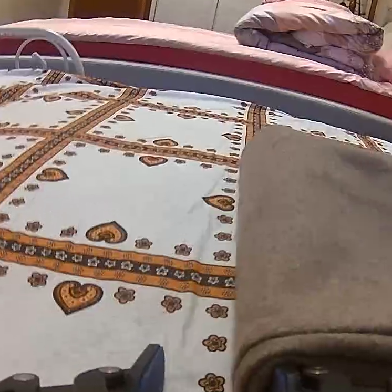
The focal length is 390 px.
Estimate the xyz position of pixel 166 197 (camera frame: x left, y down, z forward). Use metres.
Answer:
(0.022, 0.001, 0.300)

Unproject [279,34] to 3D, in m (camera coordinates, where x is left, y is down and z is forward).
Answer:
(-0.294, -0.597, 1.327)

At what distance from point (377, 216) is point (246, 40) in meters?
1.268

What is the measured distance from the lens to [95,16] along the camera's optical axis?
398.6 cm

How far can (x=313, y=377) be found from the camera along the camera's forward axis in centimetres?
9.7

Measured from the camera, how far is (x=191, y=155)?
15.56 inches

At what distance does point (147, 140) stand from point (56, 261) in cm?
23.1

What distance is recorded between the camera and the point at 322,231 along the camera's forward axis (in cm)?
18.9

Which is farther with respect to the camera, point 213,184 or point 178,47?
point 178,47

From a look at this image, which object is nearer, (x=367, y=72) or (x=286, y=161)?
(x=286, y=161)

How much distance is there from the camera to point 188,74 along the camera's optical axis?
1.177m

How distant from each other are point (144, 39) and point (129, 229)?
3.619ft

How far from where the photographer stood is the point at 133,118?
492 millimetres

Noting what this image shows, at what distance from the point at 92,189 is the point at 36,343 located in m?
0.157

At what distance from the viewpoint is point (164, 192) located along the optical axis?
30.9 centimetres

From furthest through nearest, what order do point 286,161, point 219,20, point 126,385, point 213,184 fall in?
point 219,20 → point 213,184 → point 286,161 → point 126,385

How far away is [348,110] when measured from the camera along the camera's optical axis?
117.0 centimetres

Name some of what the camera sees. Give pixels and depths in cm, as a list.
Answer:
- bedsheet [38, 220]: 24.7 cm
- folded pink quilt [307, 31]: 129.8 cm
